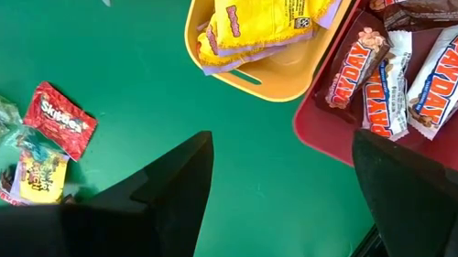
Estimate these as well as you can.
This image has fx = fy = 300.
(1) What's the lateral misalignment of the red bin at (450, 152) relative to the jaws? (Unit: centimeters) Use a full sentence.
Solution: With respect to the gripper tips, the lateral displacement of the red bin at (450, 152) is 14.3 cm to the right.
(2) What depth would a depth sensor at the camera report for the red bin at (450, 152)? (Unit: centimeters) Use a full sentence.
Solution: From the look of it, the red bin at (450, 152) is 22.8 cm from the camera.
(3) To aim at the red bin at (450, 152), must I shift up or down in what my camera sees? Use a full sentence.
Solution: Per the wrist feed, pointing the jaws at the red bin at (450, 152) needs a move down.
